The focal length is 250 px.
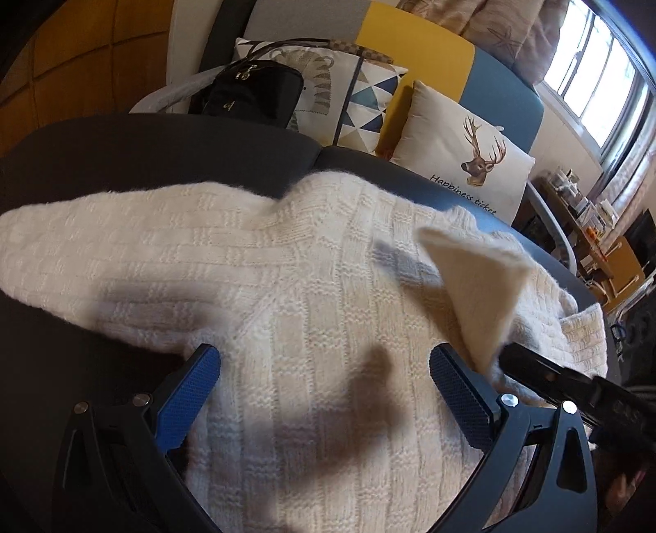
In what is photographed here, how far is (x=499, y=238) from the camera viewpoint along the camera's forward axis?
10.23 inches

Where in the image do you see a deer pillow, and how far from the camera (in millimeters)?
(463, 160), 607 millimeters

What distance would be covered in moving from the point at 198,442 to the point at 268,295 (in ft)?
0.299

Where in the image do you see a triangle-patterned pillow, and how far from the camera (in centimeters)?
(361, 94), 54.7 centimeters

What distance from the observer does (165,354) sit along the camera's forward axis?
0.368 ft

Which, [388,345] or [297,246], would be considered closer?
[388,345]

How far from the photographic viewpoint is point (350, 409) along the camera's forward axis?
0.116 meters

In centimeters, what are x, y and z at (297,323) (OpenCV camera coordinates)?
(-1.4, 2.8, 13.9)

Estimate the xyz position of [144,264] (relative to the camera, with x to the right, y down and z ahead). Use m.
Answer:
(-0.115, -0.006, 0.133)

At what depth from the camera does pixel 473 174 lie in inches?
24.56

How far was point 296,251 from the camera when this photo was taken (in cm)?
16.5

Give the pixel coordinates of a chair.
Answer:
[615, 262]

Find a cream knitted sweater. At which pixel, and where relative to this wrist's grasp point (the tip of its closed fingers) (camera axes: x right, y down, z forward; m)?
(308, 287), offset (-0.009, -0.026, 0.024)

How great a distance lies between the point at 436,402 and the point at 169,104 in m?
0.716

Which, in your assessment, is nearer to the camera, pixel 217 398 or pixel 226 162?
pixel 217 398

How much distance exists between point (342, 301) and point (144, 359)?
0.407 feet

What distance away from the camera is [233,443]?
93 mm

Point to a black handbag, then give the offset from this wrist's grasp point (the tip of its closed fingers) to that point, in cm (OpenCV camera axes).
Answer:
(254, 90), offset (-17.0, -49.2, 36.0)

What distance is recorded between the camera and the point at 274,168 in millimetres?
249

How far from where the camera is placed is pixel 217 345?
116 millimetres

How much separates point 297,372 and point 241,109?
0.641 meters

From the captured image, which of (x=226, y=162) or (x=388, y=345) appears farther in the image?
(x=226, y=162)

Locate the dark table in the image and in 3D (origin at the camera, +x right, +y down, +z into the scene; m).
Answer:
[122,163], at (-0.235, -0.129, 0.204)
